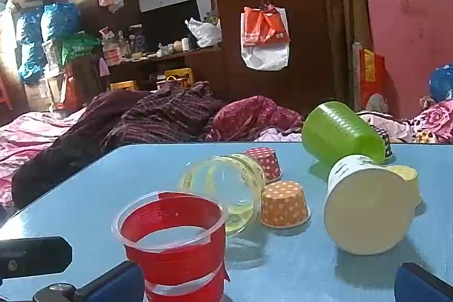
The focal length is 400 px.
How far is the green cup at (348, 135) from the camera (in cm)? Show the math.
True size ≈ 6.2 cm
Edges: (325, 165), (363, 118)
Apparent size = √((363 − 325)² + (165 − 118)²) = 60 px
Distance from the camera = focal length × true size ÷ apparent size = 400 × 6.2 ÷ 60 = 41.3 cm
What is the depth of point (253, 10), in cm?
234.4
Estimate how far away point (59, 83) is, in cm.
274.6
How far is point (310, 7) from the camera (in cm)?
225.8
